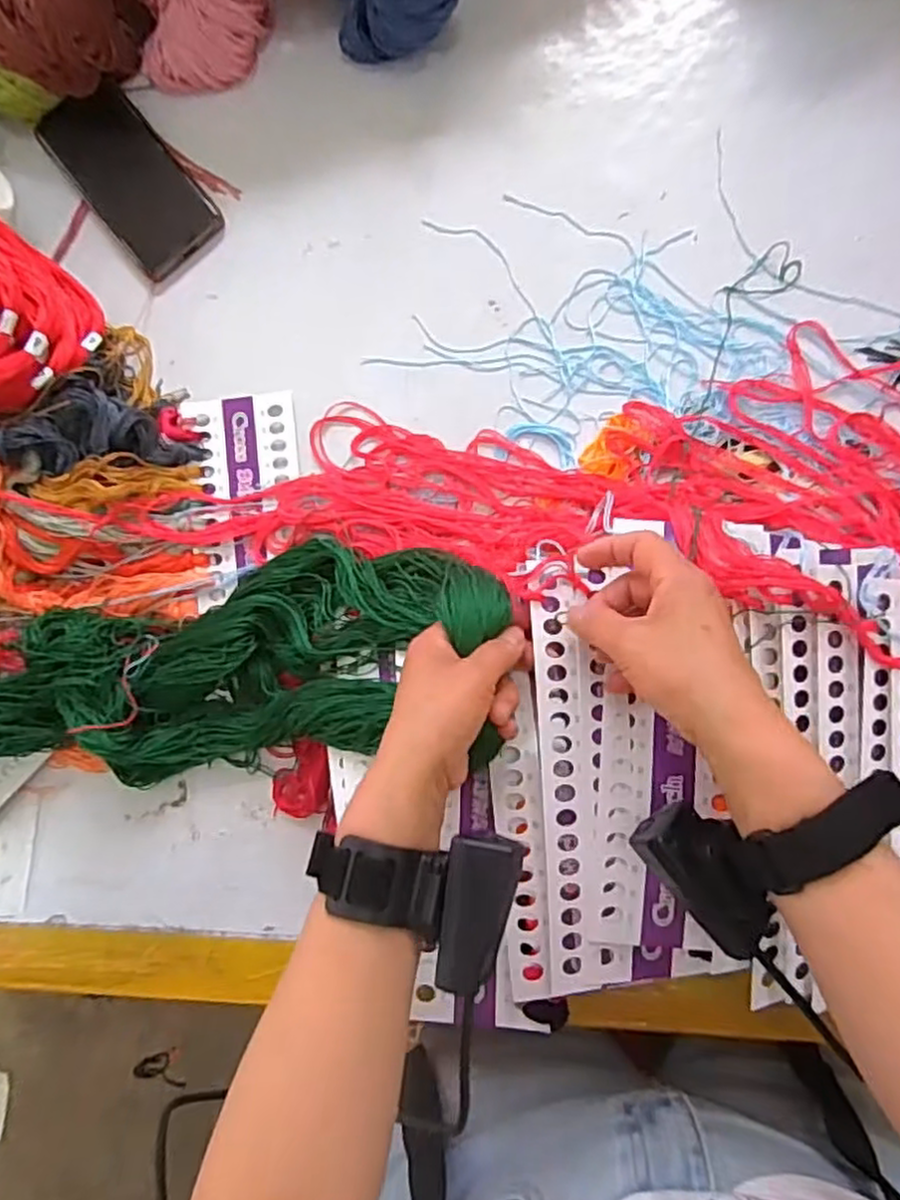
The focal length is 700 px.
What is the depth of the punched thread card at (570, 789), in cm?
39.7
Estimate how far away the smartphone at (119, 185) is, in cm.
54.9
